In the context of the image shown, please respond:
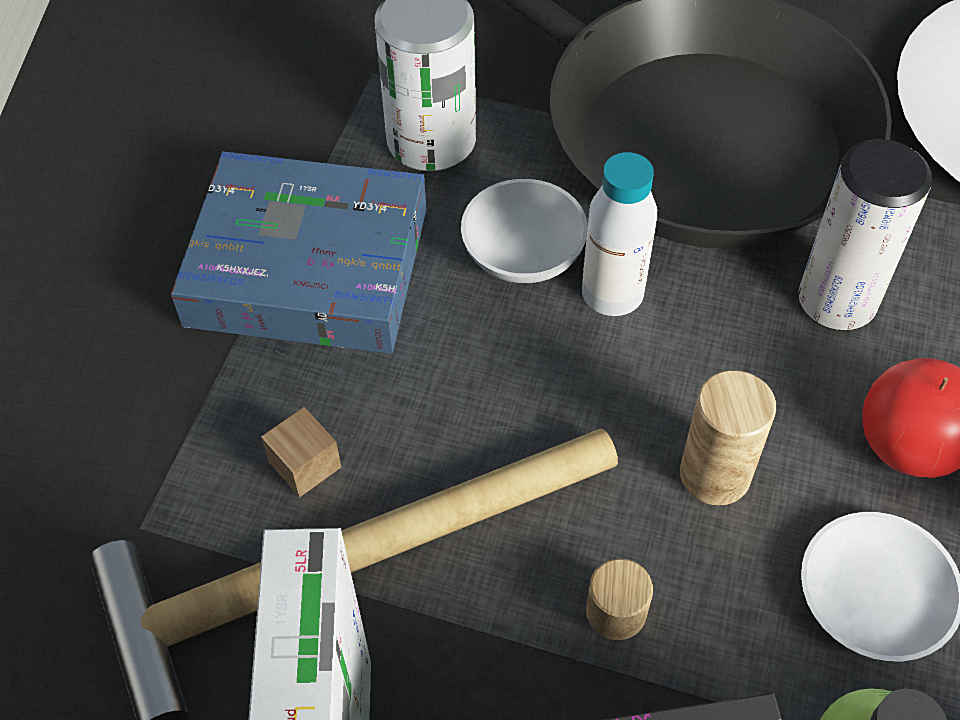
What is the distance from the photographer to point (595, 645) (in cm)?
73.0

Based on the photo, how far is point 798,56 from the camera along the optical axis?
3.160 feet

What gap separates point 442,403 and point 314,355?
0.305 ft

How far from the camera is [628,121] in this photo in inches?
37.35

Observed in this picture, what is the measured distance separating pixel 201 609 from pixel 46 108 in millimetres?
450

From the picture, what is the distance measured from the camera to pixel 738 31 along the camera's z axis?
97.6 centimetres

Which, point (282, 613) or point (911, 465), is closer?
point (282, 613)

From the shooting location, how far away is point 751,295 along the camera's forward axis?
865 mm

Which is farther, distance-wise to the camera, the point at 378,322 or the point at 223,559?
the point at 378,322

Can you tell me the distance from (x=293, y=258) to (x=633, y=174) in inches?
9.07

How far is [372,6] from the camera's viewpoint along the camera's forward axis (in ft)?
3.371

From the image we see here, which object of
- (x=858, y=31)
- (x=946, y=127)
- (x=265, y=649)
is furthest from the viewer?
(x=858, y=31)

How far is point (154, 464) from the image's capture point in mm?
798

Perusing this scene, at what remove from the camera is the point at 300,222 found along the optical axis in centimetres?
85.3

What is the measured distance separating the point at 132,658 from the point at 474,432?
0.246 m

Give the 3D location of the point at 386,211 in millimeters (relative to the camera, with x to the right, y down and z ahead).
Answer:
(-63, -100, 858)

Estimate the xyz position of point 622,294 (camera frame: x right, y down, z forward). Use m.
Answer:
(0.094, -0.043, 0.836)

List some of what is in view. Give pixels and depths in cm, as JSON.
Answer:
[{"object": "bowl", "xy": [524, 230], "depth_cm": 89.2}, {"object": "cube", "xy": [301, 451], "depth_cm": 76.4}]
